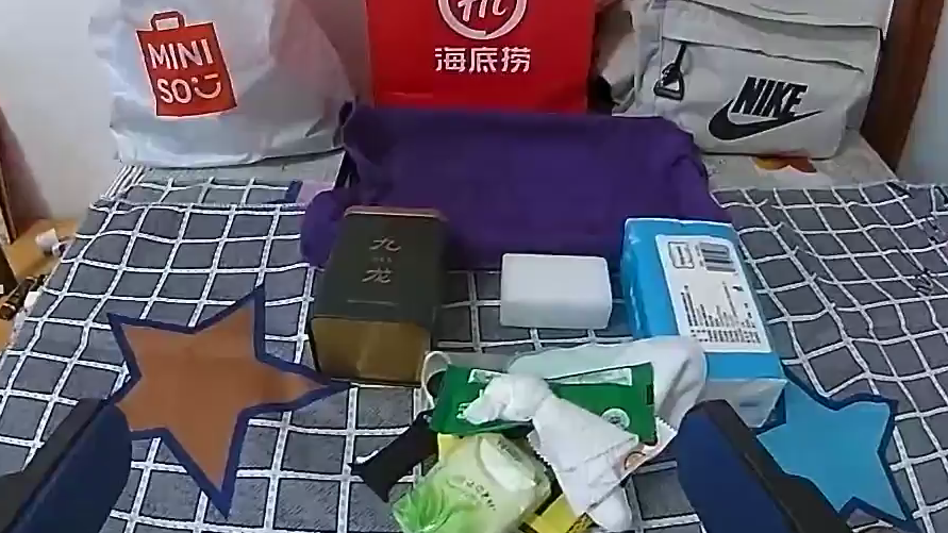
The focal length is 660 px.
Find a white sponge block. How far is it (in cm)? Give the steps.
Location: (543, 293)
Endpoints: (501, 290), (611, 290)
Size in the image = 611 − 501 = 110 px
Real size ≈ 8.1 cm
Distance from the camera = focal length × real size ÷ size in the image = 660 × 8.1 ÷ 110 = 48.6 cm
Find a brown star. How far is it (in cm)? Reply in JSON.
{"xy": [194, 388], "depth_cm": 42.8}
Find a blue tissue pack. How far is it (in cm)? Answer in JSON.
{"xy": [684, 278], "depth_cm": 42.5}
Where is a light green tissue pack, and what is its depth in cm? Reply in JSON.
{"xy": [478, 494], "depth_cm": 32.6}
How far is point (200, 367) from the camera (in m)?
0.44
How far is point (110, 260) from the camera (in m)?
0.54
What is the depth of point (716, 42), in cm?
61.1
